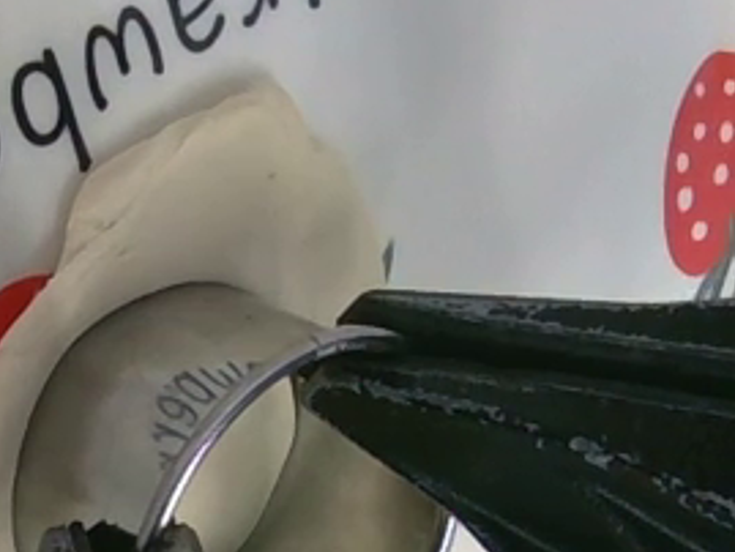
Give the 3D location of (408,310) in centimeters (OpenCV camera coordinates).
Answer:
(0.5, 0.5, 15.8)

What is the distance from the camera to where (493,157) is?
215 mm

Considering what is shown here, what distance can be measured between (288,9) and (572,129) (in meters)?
0.077

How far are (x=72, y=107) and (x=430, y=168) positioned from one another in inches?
2.86

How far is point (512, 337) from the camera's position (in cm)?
15.0

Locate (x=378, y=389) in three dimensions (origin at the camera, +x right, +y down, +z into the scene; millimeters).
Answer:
(1, 15, 156)

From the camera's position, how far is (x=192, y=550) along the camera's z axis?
0.434 ft

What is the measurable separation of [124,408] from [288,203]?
4.1 cm

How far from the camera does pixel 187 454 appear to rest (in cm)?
14.0

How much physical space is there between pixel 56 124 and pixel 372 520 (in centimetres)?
8.2

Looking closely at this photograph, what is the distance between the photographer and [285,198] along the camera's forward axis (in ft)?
0.560

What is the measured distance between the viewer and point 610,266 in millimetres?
255

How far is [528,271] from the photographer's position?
0.769ft

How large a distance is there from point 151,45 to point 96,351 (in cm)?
4.0

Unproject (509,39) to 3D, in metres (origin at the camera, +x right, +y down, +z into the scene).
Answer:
(0.022, -0.039, 0.209)

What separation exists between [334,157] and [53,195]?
0.051 meters

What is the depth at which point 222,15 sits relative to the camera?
16.2 centimetres

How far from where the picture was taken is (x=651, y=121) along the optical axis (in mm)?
250
